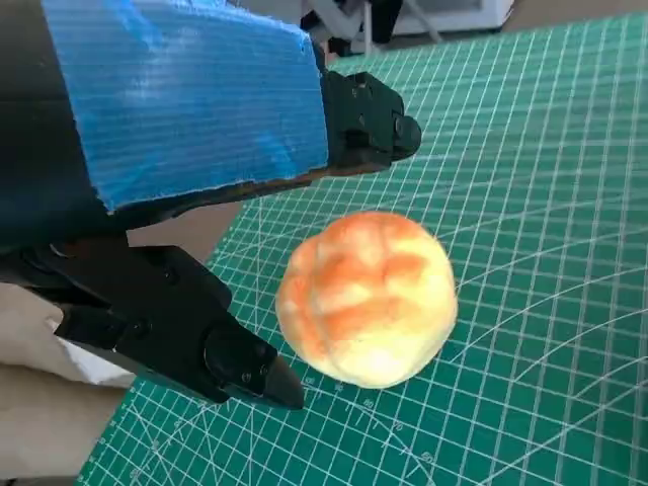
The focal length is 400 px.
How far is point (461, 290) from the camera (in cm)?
18.1
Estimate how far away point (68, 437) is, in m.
0.528
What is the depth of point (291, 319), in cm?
16.8
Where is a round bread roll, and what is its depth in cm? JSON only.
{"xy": [367, 296], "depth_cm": 14.6}
